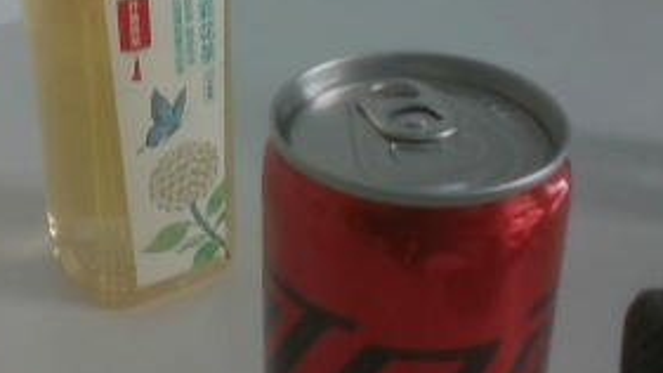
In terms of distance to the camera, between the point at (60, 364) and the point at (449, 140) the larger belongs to the point at (60, 364).
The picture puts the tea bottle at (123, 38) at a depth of 32.5 centimetres.
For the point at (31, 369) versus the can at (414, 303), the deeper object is the point at (31, 369).
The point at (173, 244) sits 37.6 centimetres from the camera.
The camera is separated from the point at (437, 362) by 17.9 centimetres.
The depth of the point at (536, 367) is 19.9 centimetres.
